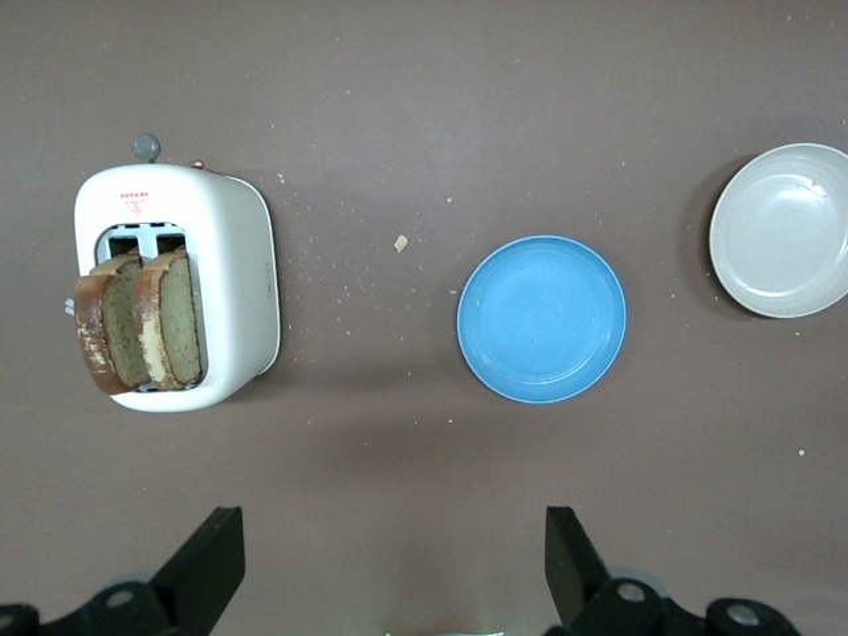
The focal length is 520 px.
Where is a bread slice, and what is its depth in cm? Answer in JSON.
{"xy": [107, 337], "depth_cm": 38.8}
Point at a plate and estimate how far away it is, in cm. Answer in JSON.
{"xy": [543, 314], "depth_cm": 61.6}
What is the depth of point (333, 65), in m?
0.57
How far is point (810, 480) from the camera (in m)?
0.66
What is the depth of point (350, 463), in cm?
64.7
